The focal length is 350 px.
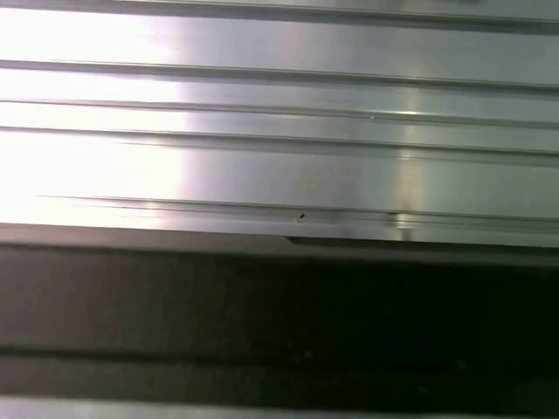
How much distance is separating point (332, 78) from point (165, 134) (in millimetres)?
108

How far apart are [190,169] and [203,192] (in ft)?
0.052

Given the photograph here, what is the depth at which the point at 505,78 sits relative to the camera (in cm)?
20.9

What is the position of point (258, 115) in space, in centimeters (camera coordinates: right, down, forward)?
(-1.2, -6.0, 21.2)

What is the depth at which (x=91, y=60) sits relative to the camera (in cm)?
20.7

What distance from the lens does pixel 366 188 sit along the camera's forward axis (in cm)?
21.7

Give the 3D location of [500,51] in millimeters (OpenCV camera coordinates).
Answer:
(135, -100, 209)

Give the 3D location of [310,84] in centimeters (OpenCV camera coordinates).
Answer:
(2.0, -7.9, 21.0)

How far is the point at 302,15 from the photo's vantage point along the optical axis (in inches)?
8.26

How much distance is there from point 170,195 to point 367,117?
131 mm

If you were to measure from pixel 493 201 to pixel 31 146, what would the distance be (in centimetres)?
29.1

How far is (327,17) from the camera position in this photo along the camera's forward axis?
21.0 cm

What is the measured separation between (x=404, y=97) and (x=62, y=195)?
221 millimetres

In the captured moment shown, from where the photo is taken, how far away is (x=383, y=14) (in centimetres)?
21.0

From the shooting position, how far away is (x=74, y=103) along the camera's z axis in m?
0.210

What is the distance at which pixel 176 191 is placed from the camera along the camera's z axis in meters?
0.216

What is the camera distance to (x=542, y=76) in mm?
208

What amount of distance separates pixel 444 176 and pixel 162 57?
7.43 inches
